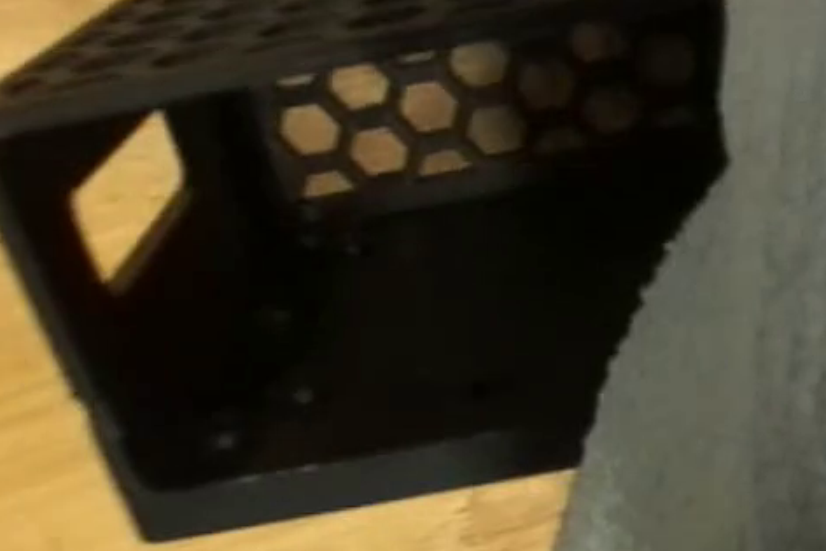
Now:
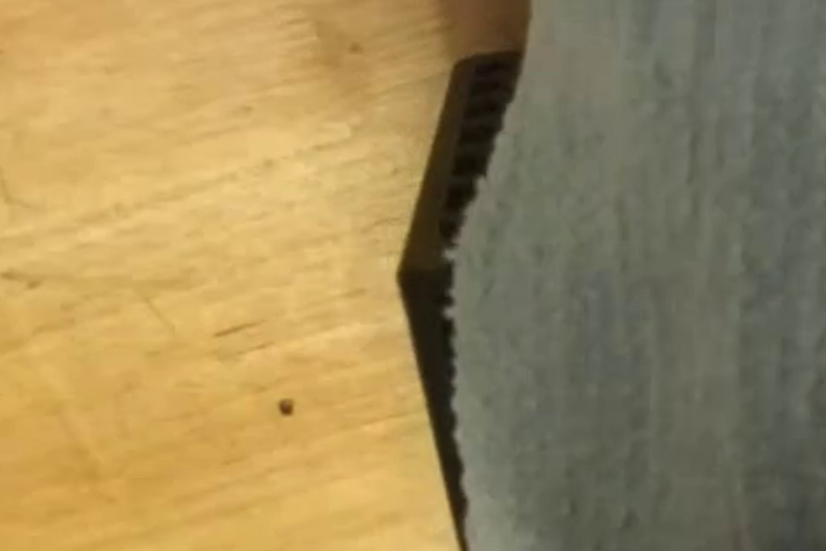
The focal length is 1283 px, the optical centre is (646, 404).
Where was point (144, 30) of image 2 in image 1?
out of view
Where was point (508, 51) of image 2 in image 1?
out of view
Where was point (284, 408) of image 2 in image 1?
hidden
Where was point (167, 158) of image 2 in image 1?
out of view
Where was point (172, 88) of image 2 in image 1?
out of view
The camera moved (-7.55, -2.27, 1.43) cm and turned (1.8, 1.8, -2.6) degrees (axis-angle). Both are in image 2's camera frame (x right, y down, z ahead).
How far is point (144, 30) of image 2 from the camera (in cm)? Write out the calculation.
In image 1: out of view, so can't triangulate
Estimated depth ≈ 28.6 cm
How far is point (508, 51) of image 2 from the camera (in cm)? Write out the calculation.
In image 1: out of view, so can't triangulate
Estimated depth ≈ 29.4 cm
